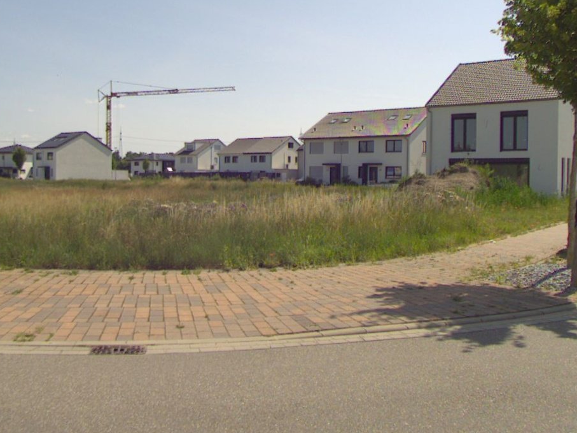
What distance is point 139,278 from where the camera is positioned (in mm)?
9012

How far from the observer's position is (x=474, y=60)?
47307 mm

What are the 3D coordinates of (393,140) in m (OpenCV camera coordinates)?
(11.53, -8.24, 72.16)

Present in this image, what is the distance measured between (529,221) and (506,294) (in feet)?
38.1

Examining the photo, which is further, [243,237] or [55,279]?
[243,237]

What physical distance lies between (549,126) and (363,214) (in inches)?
1122

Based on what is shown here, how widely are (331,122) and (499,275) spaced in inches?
2773

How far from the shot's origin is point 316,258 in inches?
425

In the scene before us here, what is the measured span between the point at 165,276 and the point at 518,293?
479 cm

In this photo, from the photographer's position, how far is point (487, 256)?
12229 mm

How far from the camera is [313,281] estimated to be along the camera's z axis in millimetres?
9037

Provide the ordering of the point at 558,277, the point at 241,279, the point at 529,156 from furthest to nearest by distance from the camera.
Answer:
the point at 529,156 → the point at 558,277 → the point at 241,279

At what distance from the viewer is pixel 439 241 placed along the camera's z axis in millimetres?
13156

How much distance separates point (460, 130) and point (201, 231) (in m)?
38.4

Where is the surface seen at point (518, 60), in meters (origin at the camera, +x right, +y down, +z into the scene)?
(3.93, -2.59, 11.29)

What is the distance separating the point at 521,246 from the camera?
1385 cm

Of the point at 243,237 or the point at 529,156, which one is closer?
the point at 243,237

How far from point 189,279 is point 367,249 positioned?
3.77 m

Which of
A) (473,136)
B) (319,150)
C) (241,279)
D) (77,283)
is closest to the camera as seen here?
(77,283)

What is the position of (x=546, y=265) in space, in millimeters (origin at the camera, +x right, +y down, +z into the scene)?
(4035, 735, 10615)

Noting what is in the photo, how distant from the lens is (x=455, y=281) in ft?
31.2

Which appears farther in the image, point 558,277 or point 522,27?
point 522,27

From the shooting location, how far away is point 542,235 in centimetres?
1638
